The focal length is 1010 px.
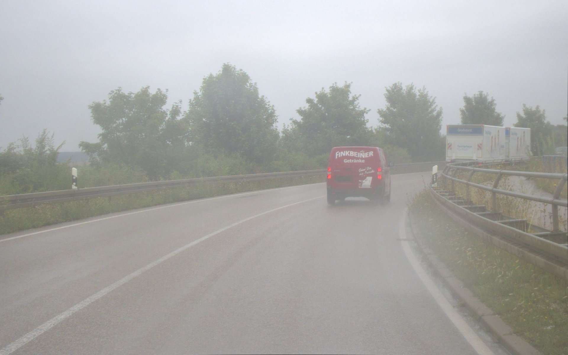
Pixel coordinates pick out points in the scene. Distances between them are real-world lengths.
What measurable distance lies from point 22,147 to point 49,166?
1.64m

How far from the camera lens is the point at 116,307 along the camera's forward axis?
10.4 meters

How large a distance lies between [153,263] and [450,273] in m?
4.44

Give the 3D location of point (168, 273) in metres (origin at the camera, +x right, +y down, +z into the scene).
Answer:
(-1.53, 1.32, 13.56)

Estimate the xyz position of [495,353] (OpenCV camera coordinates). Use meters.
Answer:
(1.67, 1.40, 7.95)

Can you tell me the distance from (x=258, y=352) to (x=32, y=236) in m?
12.1

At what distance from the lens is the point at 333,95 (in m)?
76.1

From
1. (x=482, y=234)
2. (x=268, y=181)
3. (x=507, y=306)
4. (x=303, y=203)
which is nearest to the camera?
(x=507, y=306)

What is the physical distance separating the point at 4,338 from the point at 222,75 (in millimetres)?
49797

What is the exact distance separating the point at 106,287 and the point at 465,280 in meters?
4.22

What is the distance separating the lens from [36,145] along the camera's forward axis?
4030cm

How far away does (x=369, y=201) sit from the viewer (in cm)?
3185

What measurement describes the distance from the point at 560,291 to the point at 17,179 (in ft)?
79.6

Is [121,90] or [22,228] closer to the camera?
[22,228]

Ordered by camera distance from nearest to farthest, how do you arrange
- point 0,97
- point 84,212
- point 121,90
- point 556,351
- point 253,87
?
point 556,351 → point 84,212 → point 0,97 → point 121,90 → point 253,87

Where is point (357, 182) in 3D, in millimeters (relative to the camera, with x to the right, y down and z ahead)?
(2369, 259, 31928)

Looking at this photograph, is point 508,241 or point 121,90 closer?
point 508,241

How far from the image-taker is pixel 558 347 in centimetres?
741

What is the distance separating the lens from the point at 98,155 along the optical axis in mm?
45280

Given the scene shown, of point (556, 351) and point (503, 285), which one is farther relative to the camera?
point (503, 285)

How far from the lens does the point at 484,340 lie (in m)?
8.51

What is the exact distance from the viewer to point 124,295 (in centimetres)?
1115

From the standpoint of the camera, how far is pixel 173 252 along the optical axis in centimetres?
1632
